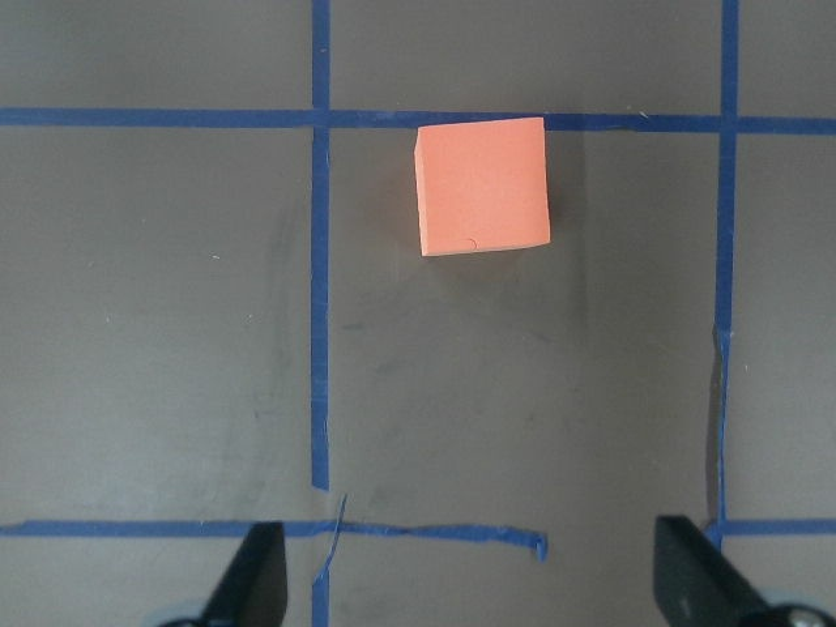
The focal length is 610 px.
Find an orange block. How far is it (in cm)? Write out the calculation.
Location: (480, 170)
Edges: (477, 123), (487, 250)
Apparent size = sqrt((487 - 477)^2 + (250 - 123)^2) = 127 px
True size ≈ 6.1 cm
Depth = focal length * true size / apparent size = 610 * 6.1 / 127 = 29.3 cm
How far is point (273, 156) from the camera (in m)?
0.346
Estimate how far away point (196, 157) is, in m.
0.345
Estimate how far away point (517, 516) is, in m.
0.363
